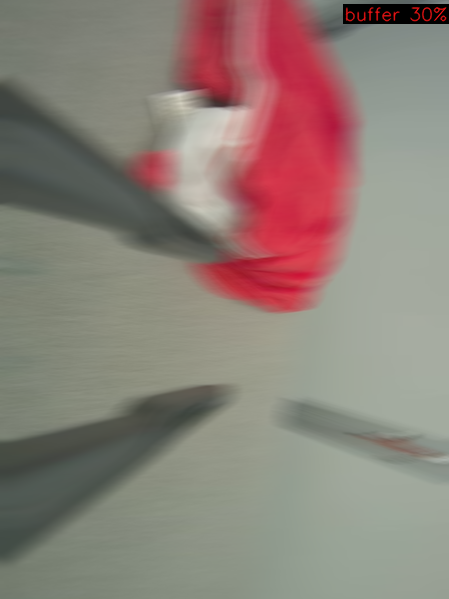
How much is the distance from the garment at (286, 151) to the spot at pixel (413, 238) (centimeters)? 54.6 centimeters
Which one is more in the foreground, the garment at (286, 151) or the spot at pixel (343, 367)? The garment at (286, 151)
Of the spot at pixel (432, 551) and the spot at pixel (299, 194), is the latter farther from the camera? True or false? False
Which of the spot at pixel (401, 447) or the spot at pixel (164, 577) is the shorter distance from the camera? The spot at pixel (164, 577)
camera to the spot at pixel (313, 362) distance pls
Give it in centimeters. 72.0 centimeters
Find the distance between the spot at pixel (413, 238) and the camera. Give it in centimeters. 64.1 centimeters
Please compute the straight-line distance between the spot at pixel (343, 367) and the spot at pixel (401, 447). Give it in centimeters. 19.2 centimeters
